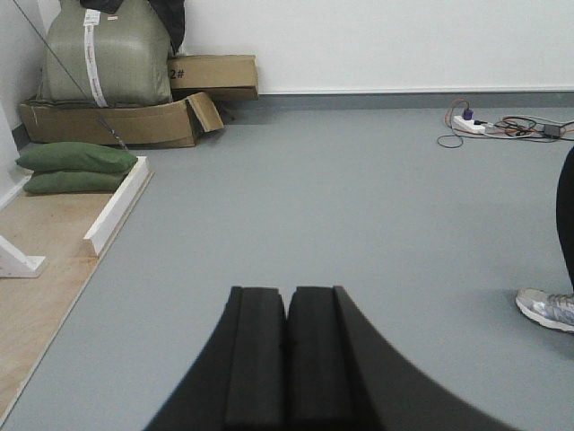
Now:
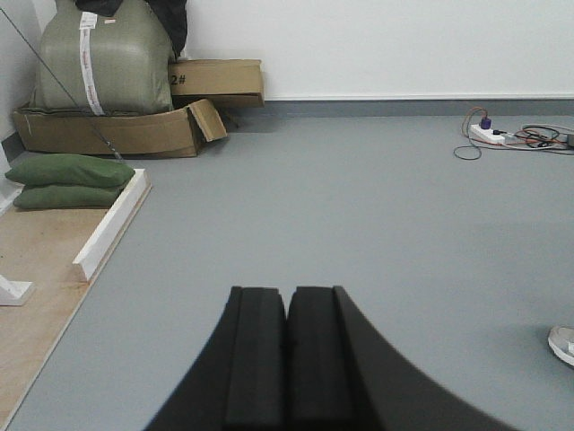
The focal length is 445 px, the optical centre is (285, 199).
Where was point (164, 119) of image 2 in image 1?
[164, 111]
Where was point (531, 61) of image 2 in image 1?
[510, 56]
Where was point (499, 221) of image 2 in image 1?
[476, 201]
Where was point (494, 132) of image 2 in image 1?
[475, 122]
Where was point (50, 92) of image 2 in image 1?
[57, 84]
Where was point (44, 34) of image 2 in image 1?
[50, 30]
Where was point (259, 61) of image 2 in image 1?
[253, 56]
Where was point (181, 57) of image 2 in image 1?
[179, 53]
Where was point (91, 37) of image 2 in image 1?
[95, 33]
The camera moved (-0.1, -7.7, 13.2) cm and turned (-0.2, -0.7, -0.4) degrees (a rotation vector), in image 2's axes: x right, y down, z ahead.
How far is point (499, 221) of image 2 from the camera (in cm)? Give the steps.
Match in image 1: (476, 201)
Lens distortion: small
Without the rotation = (476, 201) rotated by (0.2, 0.7, 0.4) degrees = (482, 201)
Disparity in y = 201 − 221 = -20 px
Pixels from centre = 201 − 199 = 2 px
Depth = (focal length × move down − pixels from centre × move ahead) / disparity = (445 × (-7.7) − 2 × 13.2) / (-20) = (-3426.5 − 26.4) / (-20) = -3452.9 / (-20) = 172.6 cm
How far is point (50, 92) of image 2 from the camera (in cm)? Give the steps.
Match in image 1: (57, 84)
Lens distortion: small
Without the rotation = (57, 84) rotated by (0.2, 0.7, 0.4) degrees = (64, 81)
Disparity in x = 64 − 50 = 14 px
Pixels from centre = 64 − 285 = -221 px
Depth = (focal length × move right − pixels from centre × move ahead) / disparity = (445 × (-0.1) − (-221) × 13.2) / 14 = (-44.5 − (-2917.2)) / 14 = 2872.7 / 14 = 205.2 cm
